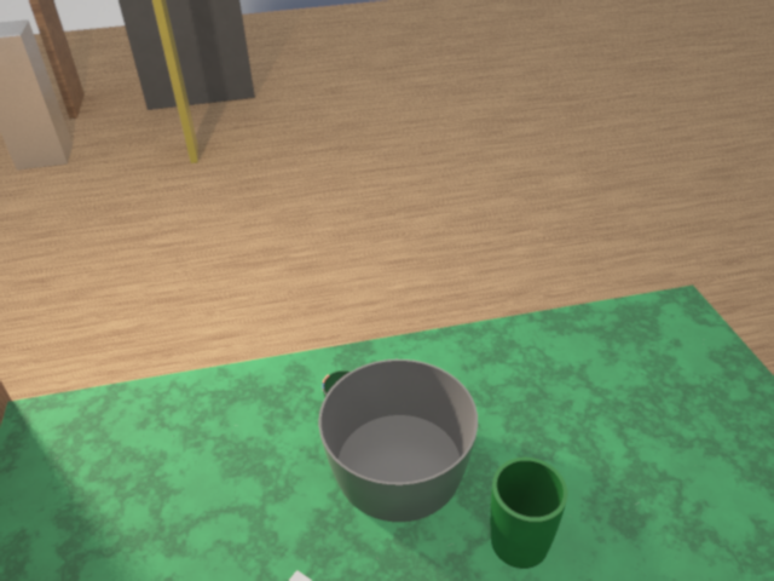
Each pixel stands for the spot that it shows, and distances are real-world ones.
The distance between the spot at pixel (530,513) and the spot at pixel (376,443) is 210 millimeters.
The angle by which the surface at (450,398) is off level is 83 deg.
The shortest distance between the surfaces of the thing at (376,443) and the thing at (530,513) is 41 millimeters.
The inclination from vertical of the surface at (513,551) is 4 deg.
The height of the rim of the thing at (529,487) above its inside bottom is 103 millimeters.
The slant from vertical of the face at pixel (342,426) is 10 deg.
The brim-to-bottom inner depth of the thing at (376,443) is 91 millimeters.
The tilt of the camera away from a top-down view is 50 deg.
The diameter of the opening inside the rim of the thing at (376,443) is 180 millimeters.
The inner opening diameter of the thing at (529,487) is 69 millimeters.
